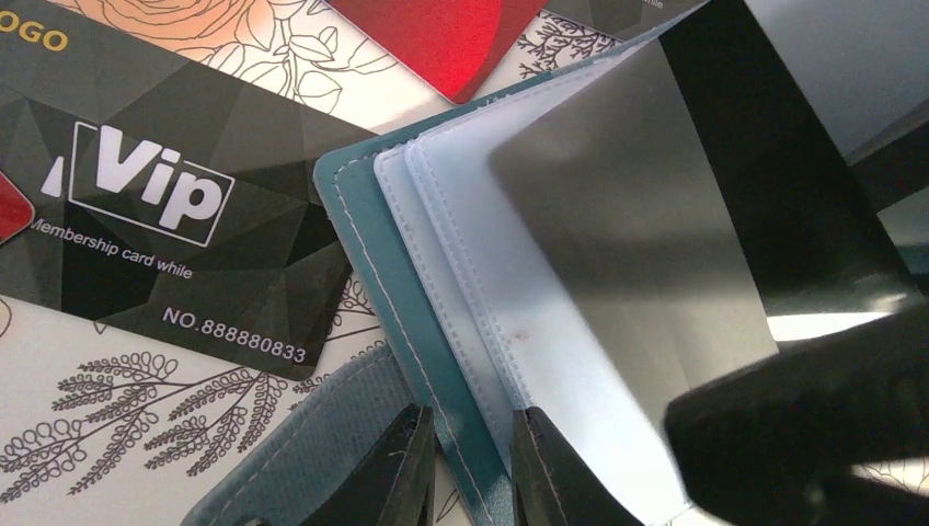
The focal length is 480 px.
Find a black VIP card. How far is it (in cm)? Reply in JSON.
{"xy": [175, 247], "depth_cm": 9.1}
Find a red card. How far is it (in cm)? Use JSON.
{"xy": [449, 37], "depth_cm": 10.9}
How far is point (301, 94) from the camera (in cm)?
10.0
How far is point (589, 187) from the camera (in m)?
0.10
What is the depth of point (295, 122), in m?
0.10
